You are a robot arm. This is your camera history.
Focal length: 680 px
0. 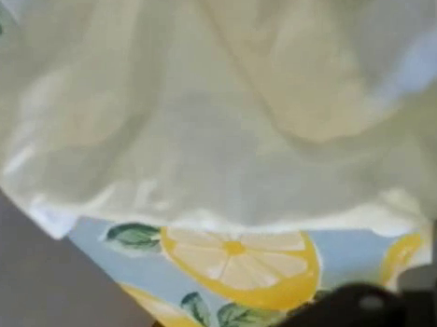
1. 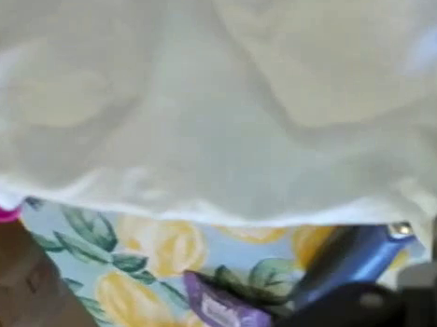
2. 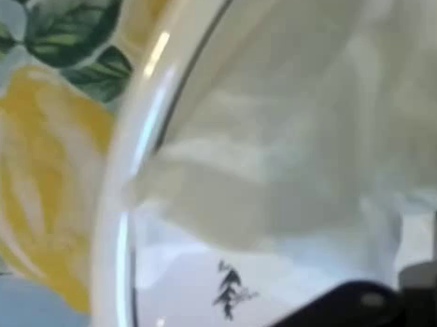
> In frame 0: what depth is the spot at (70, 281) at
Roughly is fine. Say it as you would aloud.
one hundred forty-nine centimetres
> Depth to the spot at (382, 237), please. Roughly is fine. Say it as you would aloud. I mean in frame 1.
thirty-five centimetres
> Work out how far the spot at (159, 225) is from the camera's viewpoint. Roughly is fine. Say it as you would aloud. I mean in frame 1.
forty-seven centimetres
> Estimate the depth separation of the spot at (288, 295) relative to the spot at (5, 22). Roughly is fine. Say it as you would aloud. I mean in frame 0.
four centimetres
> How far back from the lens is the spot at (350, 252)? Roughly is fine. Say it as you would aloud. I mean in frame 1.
thirty-seven centimetres
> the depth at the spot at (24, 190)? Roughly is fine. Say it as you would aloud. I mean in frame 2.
twenty-five centimetres
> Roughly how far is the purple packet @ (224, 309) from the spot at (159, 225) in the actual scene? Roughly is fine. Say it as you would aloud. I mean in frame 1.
eight centimetres
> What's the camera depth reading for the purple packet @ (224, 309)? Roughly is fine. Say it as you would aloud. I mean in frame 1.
forty-eight centimetres
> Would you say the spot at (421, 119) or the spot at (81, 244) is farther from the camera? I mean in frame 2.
the spot at (81, 244)
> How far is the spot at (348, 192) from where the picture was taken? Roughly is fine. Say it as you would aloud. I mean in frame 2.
fifteen centimetres
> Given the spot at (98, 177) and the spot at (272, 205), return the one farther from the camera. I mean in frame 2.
the spot at (98, 177)
